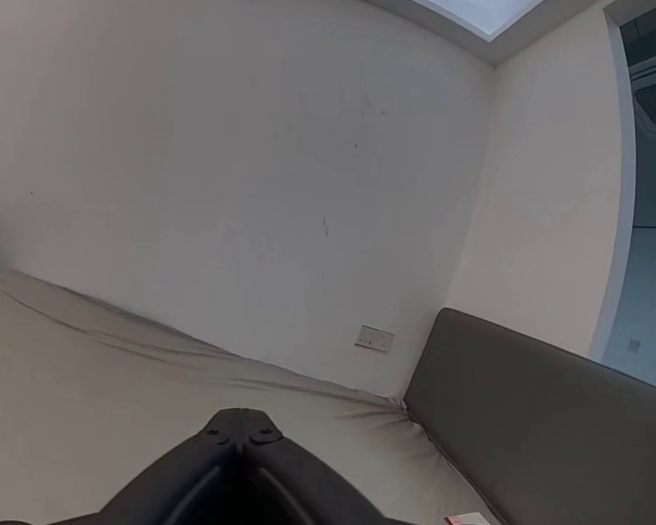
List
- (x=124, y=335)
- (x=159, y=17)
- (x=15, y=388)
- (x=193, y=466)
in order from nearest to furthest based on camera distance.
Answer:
(x=193, y=466), (x=15, y=388), (x=124, y=335), (x=159, y=17)

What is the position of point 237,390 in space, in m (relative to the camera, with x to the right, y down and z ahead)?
(-0.289, 0.431, 1.048)

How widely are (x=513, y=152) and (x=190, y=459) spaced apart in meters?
1.708

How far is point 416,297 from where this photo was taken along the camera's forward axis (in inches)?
61.96

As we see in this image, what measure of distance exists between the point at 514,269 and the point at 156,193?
1.500m

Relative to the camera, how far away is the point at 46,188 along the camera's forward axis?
1.154m

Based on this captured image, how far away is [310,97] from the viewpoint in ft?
4.626

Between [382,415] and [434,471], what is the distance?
386mm

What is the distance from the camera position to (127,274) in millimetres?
1273

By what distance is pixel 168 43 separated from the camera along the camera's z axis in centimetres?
124.4

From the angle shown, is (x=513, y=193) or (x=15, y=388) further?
(x=513, y=193)

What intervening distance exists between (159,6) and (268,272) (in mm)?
1434

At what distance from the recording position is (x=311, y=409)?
1.135 metres

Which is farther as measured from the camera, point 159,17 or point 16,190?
point 159,17

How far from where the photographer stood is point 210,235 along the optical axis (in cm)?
134.7

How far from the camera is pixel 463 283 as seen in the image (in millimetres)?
1527

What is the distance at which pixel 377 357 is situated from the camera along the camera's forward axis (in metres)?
1.548

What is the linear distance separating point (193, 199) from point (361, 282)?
0.810 metres

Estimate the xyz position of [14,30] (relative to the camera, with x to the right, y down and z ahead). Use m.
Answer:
(-1.620, -1.359, 0.997)

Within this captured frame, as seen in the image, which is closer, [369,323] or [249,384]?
[249,384]

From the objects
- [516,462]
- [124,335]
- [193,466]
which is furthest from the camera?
[124,335]

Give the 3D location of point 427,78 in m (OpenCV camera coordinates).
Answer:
(0.545, -0.909, 1.537)

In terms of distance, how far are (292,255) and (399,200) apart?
1.805 feet
